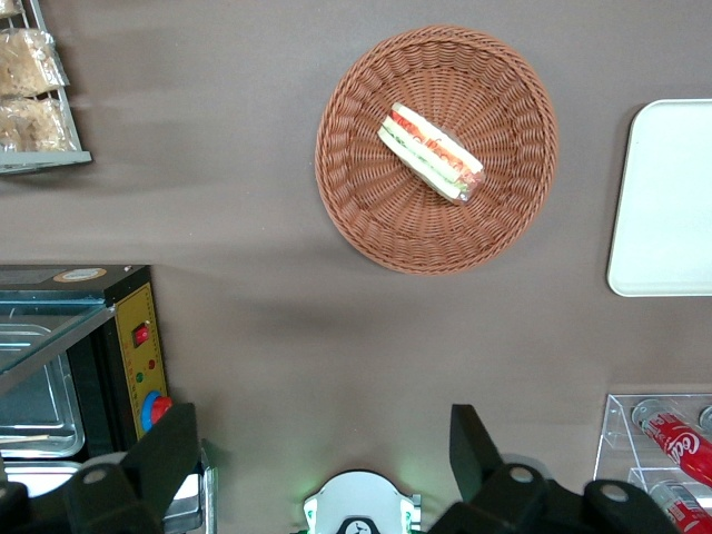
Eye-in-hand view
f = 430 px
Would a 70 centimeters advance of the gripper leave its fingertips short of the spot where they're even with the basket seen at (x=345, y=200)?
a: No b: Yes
a: No
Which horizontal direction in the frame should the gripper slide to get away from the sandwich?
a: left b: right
a: left
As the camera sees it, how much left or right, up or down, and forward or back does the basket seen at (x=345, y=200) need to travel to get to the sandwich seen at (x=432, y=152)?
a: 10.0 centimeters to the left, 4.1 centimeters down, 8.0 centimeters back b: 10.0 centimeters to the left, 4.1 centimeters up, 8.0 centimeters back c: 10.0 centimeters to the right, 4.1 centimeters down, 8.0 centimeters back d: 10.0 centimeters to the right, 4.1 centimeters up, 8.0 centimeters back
d: 10.0 centimeters to the right, 4.1 centimeters up, 8.0 centimeters back
